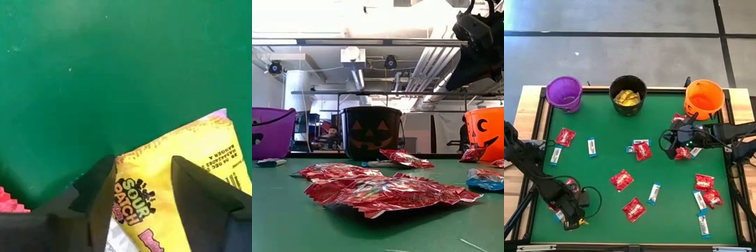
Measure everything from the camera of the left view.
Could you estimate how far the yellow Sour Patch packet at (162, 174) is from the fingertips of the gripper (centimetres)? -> 0.9 centimetres
